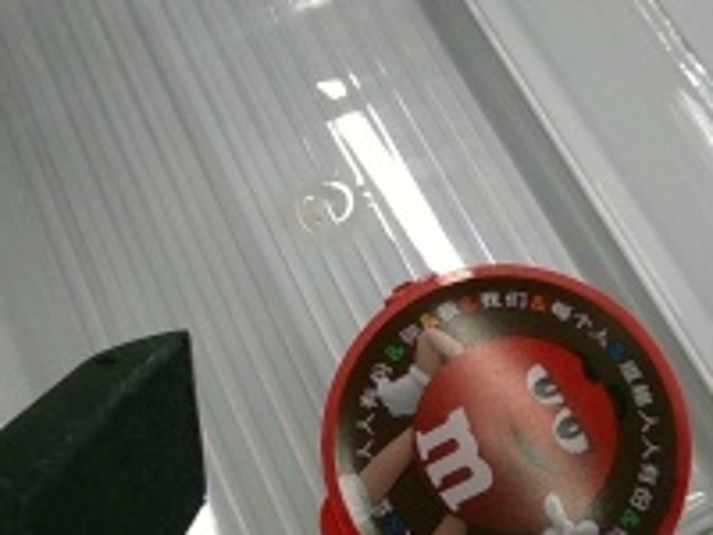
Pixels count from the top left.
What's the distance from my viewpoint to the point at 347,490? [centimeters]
13.0 centimeters or so.

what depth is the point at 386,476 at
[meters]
It's roughly 0.129 meters from the lens.

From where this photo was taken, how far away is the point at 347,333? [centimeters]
About 22.1 centimeters.

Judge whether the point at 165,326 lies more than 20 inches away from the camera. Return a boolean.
false

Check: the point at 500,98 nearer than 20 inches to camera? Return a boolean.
true

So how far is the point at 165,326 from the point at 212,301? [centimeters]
That's roughly 1.5 centimeters.

